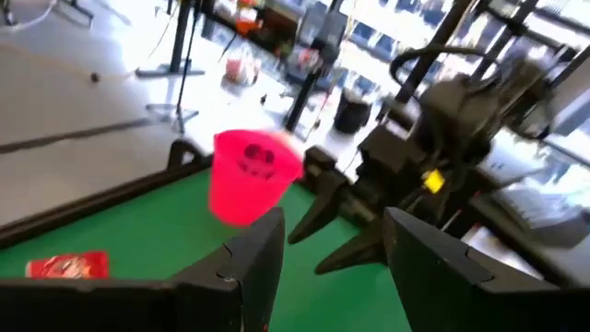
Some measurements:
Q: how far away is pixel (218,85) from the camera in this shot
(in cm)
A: about 298.4 centimetres
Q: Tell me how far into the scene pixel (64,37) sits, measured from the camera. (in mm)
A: about 2555 millimetres
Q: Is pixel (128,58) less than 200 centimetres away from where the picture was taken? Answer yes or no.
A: no
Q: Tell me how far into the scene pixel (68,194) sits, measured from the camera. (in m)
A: about 1.383 metres
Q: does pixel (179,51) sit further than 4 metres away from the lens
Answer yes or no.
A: no
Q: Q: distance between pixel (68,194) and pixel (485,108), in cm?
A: about 167.9 centimetres
